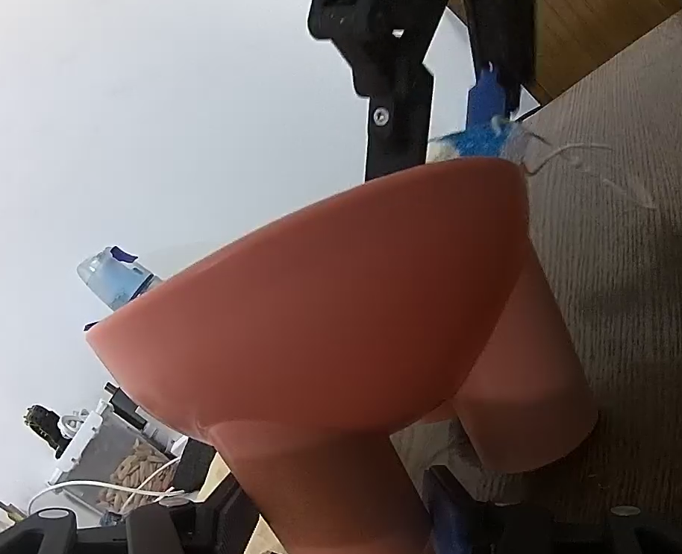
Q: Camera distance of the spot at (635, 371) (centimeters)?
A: 16.0cm.
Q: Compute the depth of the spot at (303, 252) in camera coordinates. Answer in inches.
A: 3.5in.
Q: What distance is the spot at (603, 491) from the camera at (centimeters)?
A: 13.5cm.
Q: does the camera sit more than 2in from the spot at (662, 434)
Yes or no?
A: Yes.
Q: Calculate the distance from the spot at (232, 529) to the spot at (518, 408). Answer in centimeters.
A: 7.6cm.
